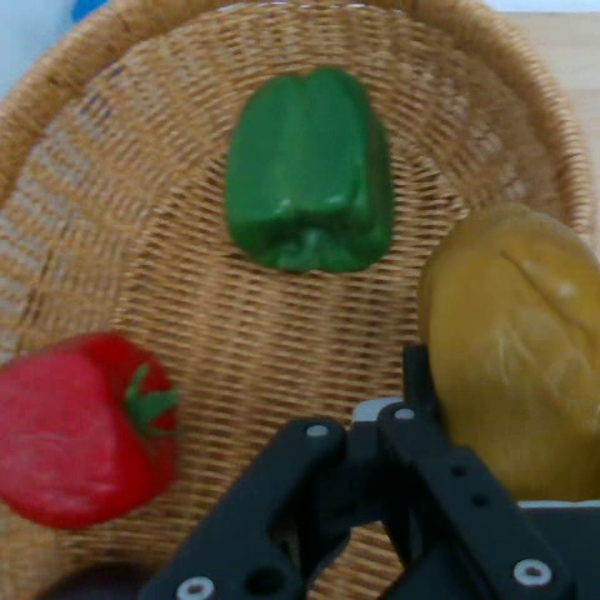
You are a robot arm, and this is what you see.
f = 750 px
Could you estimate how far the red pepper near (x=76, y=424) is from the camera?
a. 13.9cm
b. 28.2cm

b

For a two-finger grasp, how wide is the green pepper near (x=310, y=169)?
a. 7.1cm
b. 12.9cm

a

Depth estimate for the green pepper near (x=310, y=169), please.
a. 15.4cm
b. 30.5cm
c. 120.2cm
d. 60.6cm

b

